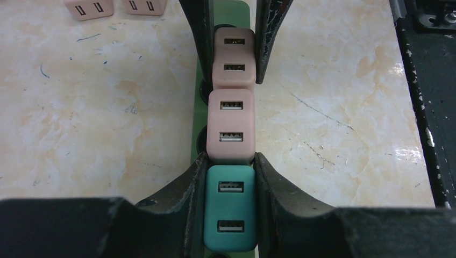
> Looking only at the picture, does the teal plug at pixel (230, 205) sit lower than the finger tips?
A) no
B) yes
B) yes
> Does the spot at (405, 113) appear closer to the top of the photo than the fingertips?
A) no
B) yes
B) yes
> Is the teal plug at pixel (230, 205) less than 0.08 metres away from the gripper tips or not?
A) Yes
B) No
A) Yes
